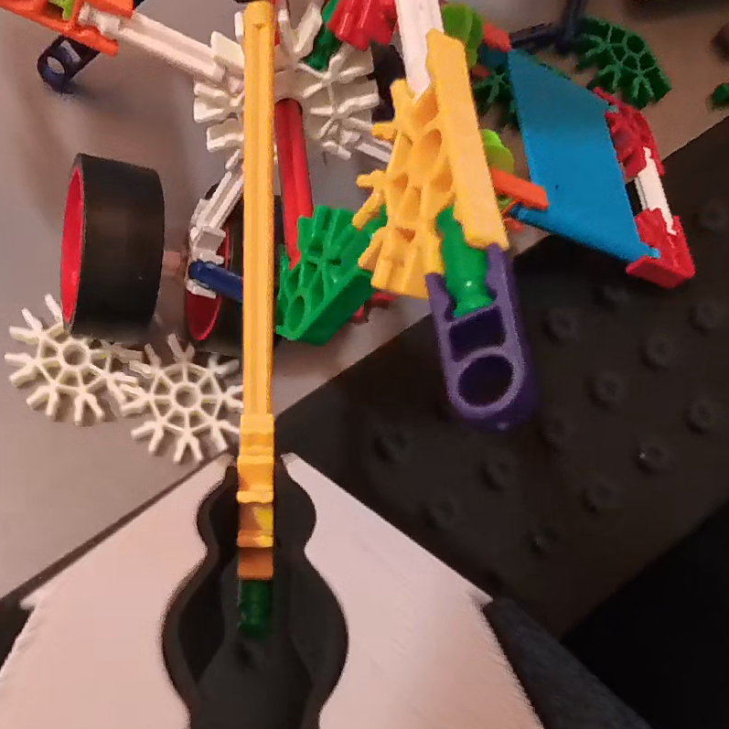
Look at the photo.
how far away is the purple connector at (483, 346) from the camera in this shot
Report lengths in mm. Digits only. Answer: 103
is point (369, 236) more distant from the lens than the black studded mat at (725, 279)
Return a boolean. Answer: false
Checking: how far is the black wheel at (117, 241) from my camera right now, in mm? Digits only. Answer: 183
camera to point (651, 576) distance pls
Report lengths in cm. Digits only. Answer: 22.8
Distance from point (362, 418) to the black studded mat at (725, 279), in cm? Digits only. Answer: 12.7
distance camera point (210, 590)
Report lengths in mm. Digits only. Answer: 97
